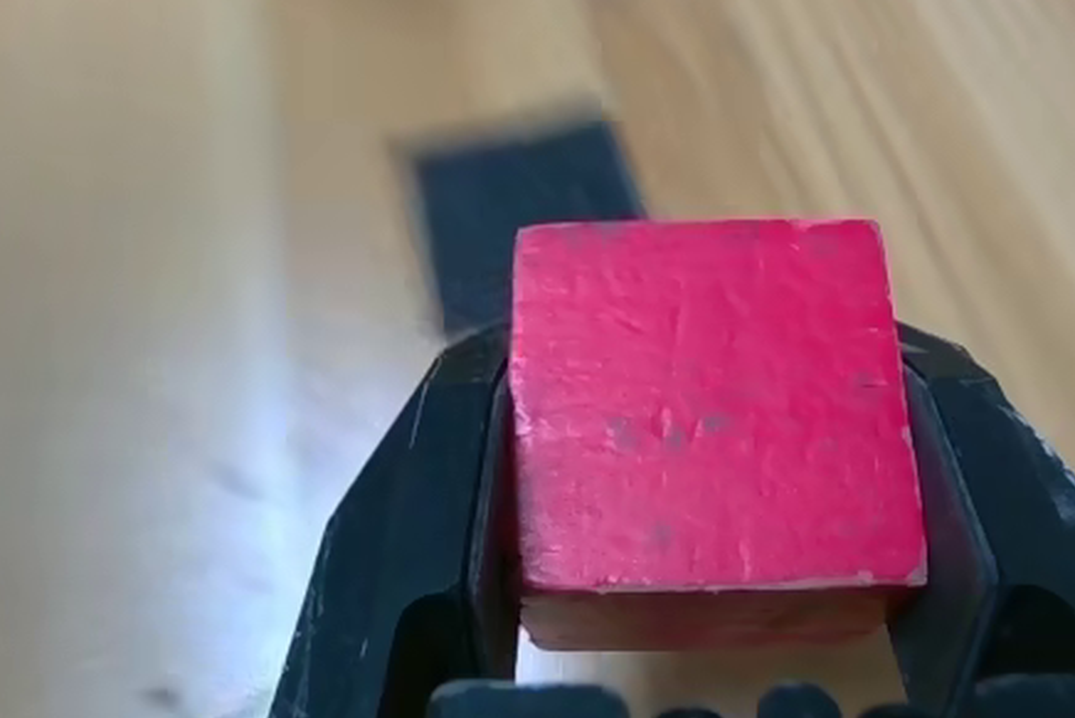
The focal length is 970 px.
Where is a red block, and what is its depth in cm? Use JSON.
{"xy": [718, 489], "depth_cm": 10.0}
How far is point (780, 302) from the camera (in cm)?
10.9
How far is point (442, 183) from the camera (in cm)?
21.5
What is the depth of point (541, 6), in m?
0.242
